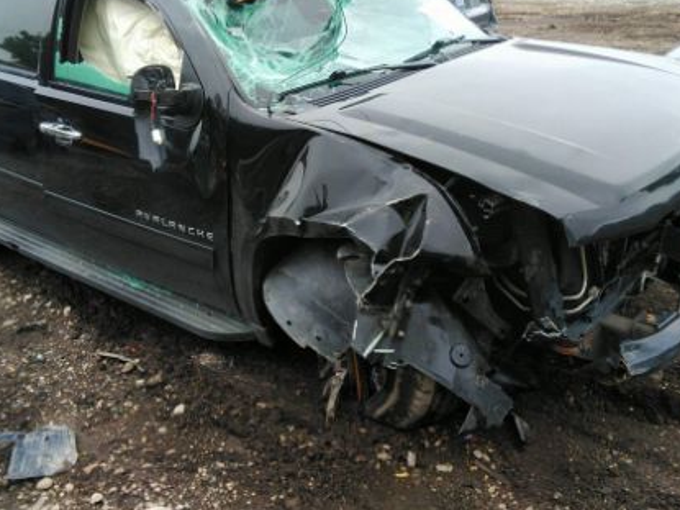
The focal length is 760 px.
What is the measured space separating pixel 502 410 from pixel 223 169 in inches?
50.6

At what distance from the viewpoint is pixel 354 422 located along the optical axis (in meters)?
2.99

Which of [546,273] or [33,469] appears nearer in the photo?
[546,273]

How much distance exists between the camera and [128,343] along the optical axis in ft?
12.1

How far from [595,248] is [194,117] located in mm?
1483

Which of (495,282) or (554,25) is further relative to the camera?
(554,25)

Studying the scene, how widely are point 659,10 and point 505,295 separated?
12735 millimetres

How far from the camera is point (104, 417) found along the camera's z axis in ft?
10.4

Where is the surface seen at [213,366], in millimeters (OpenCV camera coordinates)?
(-563, 495, 3418)

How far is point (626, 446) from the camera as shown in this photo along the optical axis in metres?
2.77

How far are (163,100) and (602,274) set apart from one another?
5.36 ft

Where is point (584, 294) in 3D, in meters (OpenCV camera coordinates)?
(0.78, 0.12, 2.46)

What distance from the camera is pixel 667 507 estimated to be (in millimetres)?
2498

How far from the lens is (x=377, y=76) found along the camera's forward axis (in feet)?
9.91

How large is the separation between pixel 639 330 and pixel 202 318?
167cm

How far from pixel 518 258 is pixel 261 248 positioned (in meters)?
0.94

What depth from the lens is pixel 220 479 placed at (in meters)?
2.76

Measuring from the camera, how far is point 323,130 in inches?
100

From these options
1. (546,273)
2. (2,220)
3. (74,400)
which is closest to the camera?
(546,273)

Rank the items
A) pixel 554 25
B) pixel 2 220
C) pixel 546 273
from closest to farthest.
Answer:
pixel 546 273 < pixel 2 220 < pixel 554 25

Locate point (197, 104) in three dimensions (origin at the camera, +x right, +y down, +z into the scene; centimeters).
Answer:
(-52, -55, 277)

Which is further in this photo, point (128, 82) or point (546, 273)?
point (128, 82)

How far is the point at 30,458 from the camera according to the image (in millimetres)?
2932
